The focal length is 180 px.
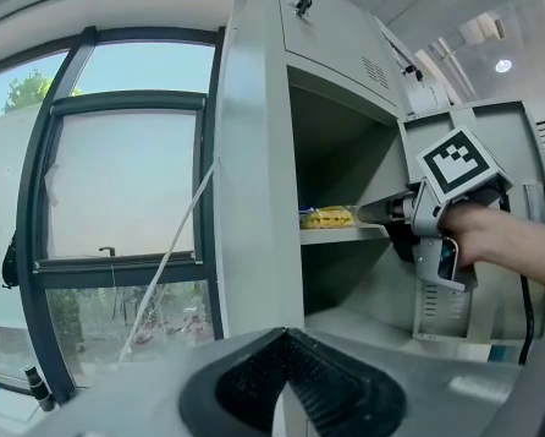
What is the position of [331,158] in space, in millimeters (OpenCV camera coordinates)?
(171, -178, 515)

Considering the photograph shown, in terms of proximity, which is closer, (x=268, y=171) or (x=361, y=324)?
(x=268, y=171)

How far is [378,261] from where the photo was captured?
362 mm

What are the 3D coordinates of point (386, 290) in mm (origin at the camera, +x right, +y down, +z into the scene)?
(244, 151, 333)

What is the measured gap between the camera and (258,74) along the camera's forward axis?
0.678 feet

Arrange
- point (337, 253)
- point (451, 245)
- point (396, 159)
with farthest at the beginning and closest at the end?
point (337, 253) > point (396, 159) > point (451, 245)

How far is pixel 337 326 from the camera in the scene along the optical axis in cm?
35.7

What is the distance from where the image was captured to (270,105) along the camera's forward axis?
0.182m

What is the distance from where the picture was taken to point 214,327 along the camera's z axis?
28.74 inches

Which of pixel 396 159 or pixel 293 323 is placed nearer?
pixel 293 323

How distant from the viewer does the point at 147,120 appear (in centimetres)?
79.5

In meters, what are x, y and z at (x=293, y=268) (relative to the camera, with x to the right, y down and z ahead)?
(0.020, 0.047, 0.167)

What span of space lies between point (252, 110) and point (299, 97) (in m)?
0.115

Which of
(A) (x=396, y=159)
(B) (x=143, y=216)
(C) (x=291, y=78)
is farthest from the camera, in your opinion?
(B) (x=143, y=216)

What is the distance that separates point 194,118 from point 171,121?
0.394ft

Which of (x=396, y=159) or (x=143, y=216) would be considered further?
(x=143, y=216)

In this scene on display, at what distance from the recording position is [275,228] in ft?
0.544

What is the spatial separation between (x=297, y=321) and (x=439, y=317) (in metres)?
0.290

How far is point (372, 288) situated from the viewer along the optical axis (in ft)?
1.219

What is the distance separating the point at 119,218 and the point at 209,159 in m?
0.490

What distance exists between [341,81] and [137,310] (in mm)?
1057

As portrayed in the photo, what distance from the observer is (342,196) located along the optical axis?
47.5 cm

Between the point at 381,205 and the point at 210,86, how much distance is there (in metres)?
1.071
